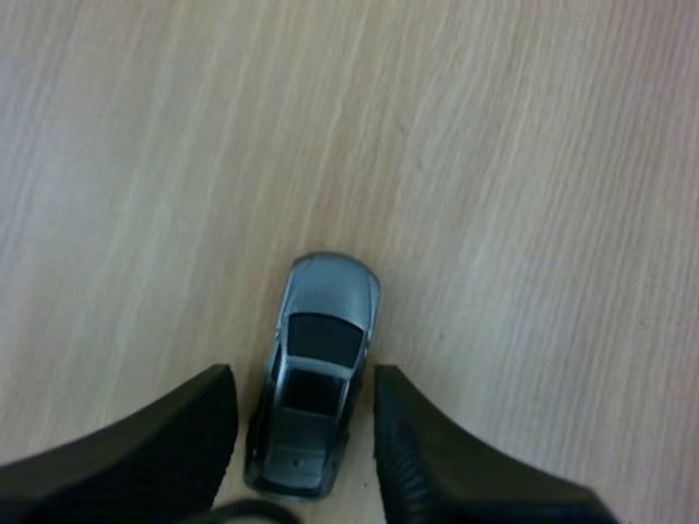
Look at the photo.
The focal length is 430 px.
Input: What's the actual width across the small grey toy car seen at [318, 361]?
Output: 0.024 m.
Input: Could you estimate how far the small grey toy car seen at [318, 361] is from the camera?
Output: 0.107 m.
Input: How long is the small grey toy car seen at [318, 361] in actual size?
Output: 0.064 m.
